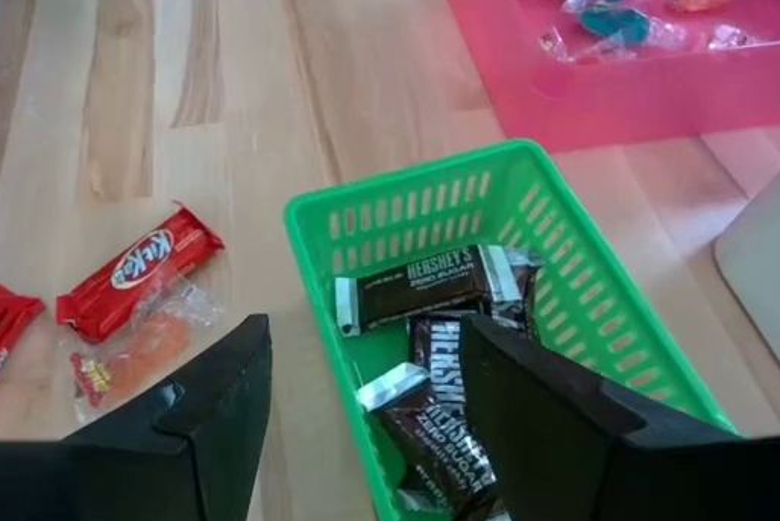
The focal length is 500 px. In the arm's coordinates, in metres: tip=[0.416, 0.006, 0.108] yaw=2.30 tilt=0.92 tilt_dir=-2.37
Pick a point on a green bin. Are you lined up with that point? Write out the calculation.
Green bin: pixel (562, 275)
Going straight down, the gripper lands at: (373, 411)
Error right in the picture: about 0.082 m
Error up in the picture: about 0.061 m
Picture right, in the arm's axes = (cos(yaw), sin(yaw)) = (cos(2.30), sin(2.30)) = (-0.666, 0.746)
Picture up, in the arm's axes = (-sin(yaw), cos(yaw)) = (-0.746, -0.666)
Move = error right * picture right + error up * picture up = 0.082 * (-0.666, 0.746) + 0.061 * (-0.746, -0.666) = (-0.100, 0.021) m
New position = tip + move = (0.416, 0.006) + (-0.100, 0.021) = (0.316, 0.027) m
Distance to move = sqrt((-0.100)^2 + 0.021^2) = 0.102 m
Lined up (within 0.02 m)? 0.102 >= 0.02, so no
